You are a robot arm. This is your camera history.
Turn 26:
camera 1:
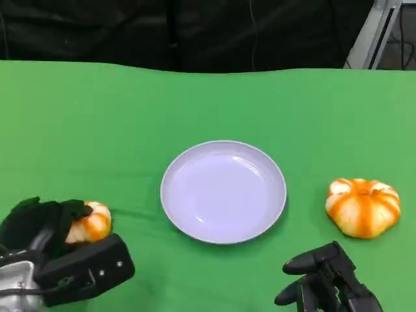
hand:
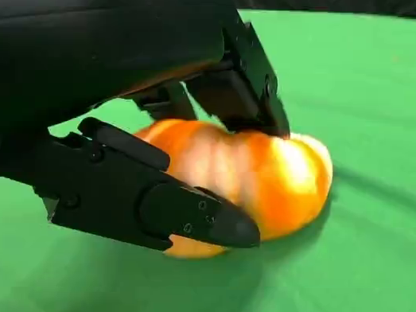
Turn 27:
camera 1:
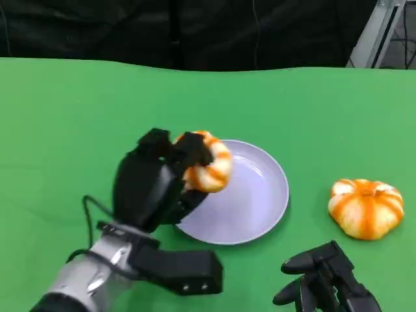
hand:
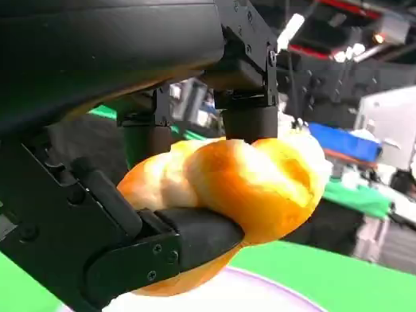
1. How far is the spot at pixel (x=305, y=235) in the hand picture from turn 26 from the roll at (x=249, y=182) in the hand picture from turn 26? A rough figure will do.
Close to 2 inches.
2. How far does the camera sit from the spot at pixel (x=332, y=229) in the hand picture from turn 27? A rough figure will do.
It's about 35 inches away.
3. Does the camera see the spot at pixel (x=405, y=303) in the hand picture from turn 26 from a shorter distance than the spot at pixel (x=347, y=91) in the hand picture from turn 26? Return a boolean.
True
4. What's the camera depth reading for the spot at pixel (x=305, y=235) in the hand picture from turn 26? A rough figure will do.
About 6 inches from the camera.
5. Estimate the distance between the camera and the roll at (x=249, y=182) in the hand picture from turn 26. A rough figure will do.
It's about 5 inches away.
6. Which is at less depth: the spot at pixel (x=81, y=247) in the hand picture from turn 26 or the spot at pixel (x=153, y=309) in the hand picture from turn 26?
The spot at pixel (x=153, y=309) in the hand picture from turn 26, by the look of it.
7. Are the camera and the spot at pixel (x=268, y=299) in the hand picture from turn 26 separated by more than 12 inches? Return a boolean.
False
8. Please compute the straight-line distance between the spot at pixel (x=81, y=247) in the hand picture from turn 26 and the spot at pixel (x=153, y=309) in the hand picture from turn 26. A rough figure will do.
They're about 3 inches apart.
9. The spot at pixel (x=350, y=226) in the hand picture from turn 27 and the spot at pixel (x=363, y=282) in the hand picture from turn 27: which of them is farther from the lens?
The spot at pixel (x=350, y=226) in the hand picture from turn 27, I'd say.
